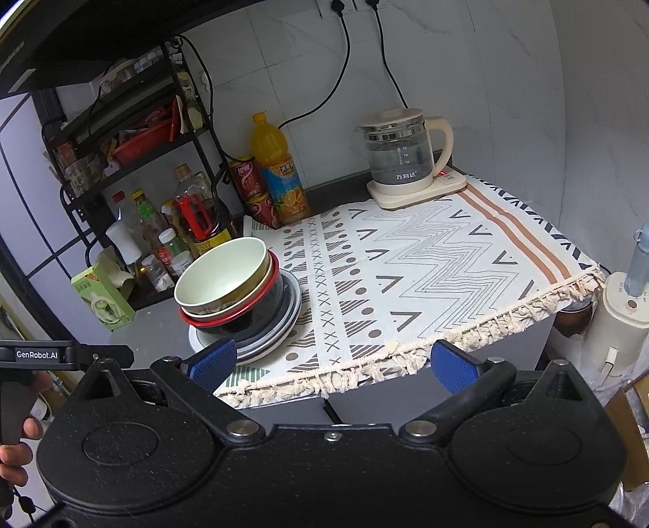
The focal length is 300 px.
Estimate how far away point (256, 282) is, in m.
0.380
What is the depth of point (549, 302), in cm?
36.6
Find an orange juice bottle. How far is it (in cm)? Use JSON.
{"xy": [269, 143], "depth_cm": 62.4}
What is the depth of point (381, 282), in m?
0.487
